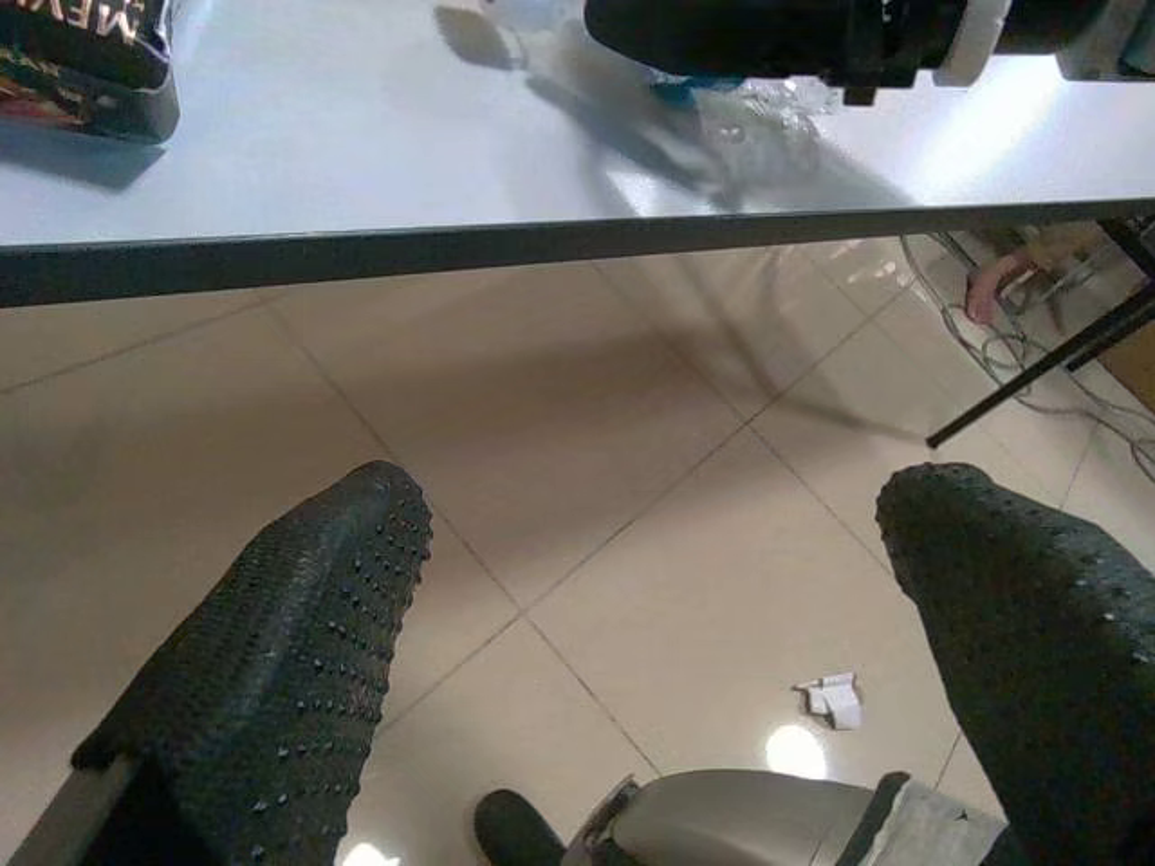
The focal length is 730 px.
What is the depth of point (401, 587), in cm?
9.2
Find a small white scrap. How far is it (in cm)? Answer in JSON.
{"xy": [832, 699], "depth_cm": 98.4}
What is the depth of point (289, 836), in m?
0.06
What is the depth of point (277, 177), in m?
0.16
